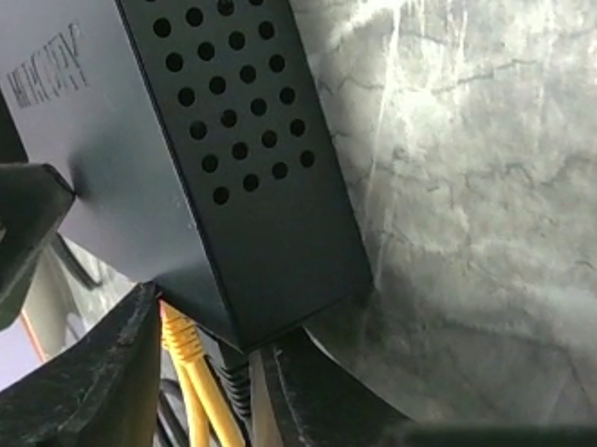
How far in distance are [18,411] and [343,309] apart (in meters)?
0.07

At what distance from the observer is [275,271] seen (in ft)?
0.35

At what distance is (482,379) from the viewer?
0.10 m

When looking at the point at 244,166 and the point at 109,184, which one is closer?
the point at 244,166

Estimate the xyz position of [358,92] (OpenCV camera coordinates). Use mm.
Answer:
(8, -18, 99)

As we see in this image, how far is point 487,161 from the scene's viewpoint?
8.3cm

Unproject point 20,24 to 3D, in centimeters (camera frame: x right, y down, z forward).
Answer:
(-6.2, -4.5, 15.3)

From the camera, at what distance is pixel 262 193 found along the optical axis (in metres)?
0.10

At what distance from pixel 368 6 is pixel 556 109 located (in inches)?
1.14

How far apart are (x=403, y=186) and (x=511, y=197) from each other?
2.0 cm

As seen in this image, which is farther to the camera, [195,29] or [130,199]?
[130,199]

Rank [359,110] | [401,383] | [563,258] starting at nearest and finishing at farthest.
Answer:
1. [563,258]
2. [359,110]
3. [401,383]

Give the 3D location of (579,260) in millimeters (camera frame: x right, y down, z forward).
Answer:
(29, 4, 77)

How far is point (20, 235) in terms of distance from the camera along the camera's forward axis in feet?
0.62

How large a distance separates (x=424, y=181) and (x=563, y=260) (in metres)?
0.02

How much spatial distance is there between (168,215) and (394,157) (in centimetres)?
3.7

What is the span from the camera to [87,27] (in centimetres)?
10.9

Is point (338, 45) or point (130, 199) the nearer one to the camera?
point (338, 45)

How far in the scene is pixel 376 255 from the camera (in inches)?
4.44

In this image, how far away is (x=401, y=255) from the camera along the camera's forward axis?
10.6 centimetres

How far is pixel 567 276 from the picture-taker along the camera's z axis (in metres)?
0.08

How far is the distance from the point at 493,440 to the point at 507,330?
0.196ft

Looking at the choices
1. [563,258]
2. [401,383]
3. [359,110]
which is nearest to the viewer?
[563,258]
